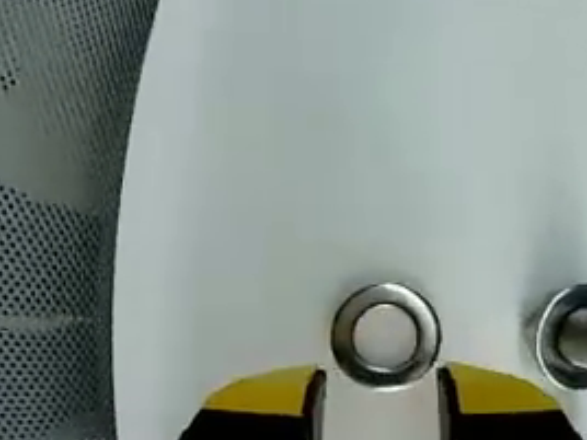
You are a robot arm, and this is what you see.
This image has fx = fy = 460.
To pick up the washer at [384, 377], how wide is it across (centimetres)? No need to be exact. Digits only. 4
